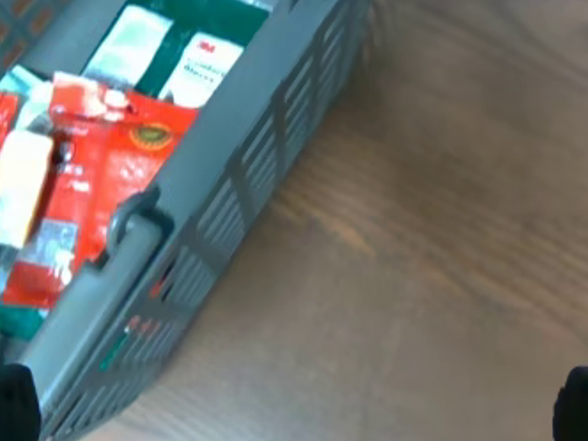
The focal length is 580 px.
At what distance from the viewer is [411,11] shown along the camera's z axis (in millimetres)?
489

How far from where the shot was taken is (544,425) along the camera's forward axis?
40.4 cm

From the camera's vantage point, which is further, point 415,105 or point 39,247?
point 415,105

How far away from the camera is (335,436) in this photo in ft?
1.343

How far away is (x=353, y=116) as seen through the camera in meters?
0.468

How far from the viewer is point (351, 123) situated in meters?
0.467

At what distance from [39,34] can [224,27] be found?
0.480ft

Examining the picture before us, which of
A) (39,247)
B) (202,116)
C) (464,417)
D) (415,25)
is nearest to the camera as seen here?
(202,116)

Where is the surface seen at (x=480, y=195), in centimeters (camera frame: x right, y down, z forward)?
(14.5, -2.0, 44.6)

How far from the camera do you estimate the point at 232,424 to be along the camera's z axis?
41.5cm

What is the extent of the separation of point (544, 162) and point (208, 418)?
0.321 meters

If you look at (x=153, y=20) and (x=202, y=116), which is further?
(x=153, y=20)

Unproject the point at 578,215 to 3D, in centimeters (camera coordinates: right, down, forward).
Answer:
(21.6, -0.4, 43.8)

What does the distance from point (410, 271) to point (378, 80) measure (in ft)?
0.528

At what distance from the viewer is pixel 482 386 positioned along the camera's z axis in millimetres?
413

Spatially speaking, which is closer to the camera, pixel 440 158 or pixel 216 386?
pixel 216 386

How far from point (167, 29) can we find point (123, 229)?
331 millimetres

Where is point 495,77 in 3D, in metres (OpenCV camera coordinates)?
(0.166, -0.119, 0.470)

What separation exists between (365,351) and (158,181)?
0.288 m

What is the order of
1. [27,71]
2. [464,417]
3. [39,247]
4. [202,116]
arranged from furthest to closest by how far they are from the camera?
1. [27,71]
2. [464,417]
3. [39,247]
4. [202,116]

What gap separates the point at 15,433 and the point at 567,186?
438 millimetres

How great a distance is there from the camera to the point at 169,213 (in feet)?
0.554

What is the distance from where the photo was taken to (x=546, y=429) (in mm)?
403
